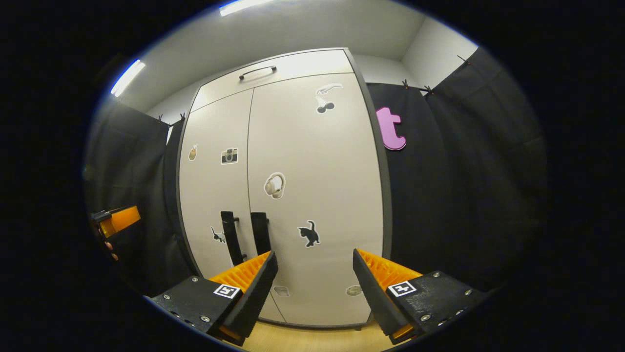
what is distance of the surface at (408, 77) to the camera 1192 mm
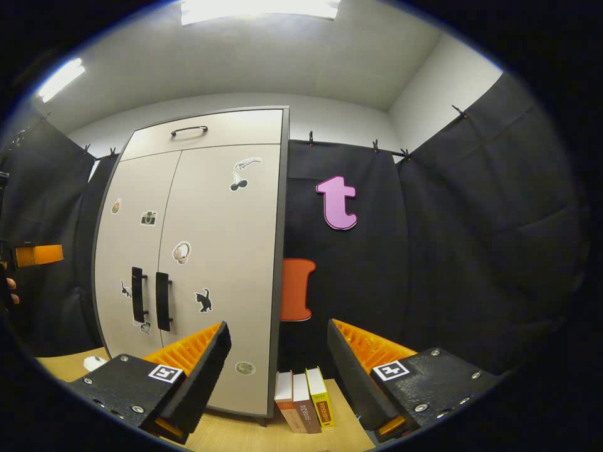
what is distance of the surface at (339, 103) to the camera 1869 mm
